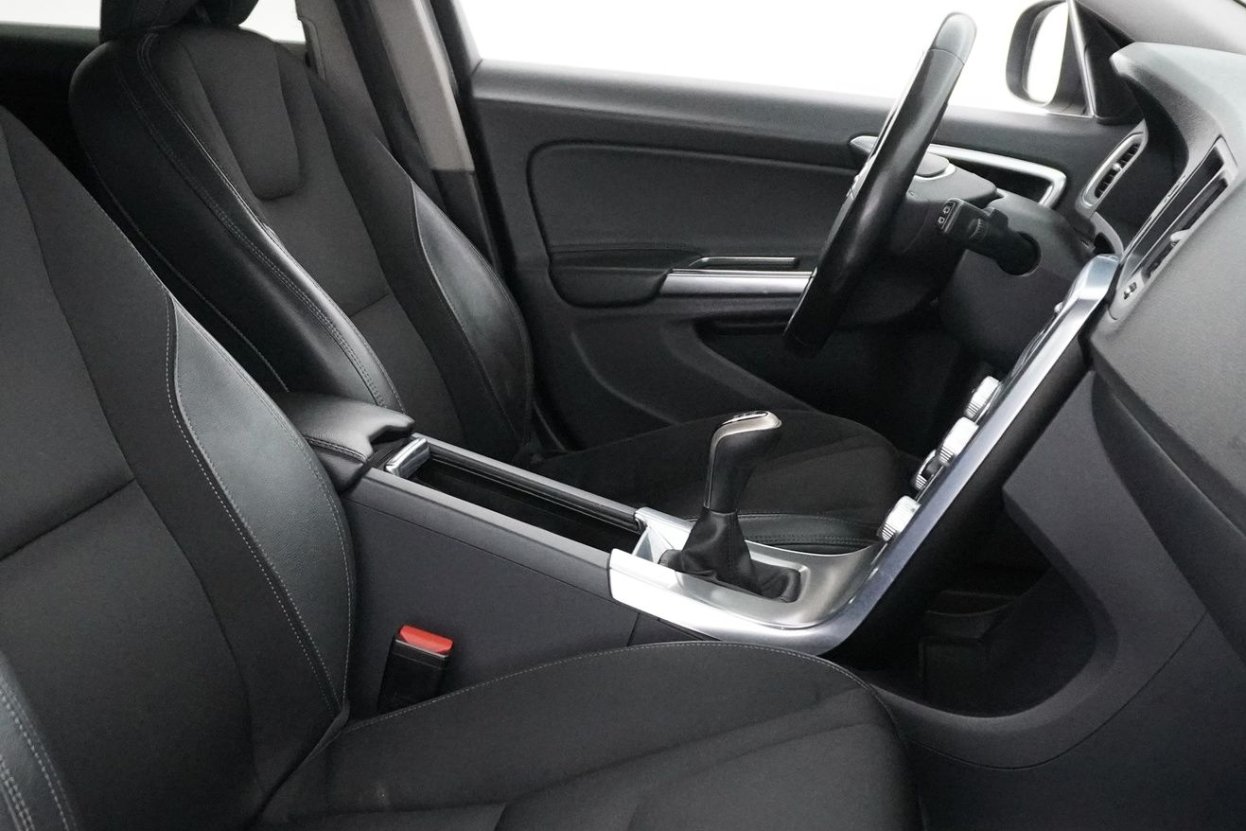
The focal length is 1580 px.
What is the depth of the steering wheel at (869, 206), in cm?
164.0
